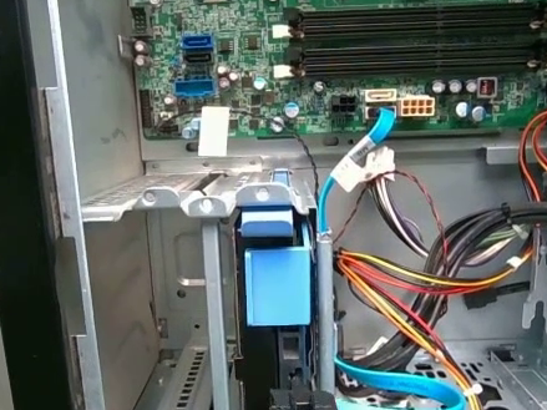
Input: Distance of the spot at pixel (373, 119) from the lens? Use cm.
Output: It's roughly 28.8cm from the lens.
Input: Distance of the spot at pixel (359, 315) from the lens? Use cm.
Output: It's roughly 32.7cm from the lens.
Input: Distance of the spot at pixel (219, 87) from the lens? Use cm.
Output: It's roughly 28.5cm from the lens.
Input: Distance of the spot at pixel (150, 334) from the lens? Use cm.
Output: It's roughly 29.9cm from the lens.
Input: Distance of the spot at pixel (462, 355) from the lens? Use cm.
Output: It's roughly 32.5cm from the lens.
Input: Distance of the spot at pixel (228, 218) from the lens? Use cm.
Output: It's roughly 16.2cm from the lens.
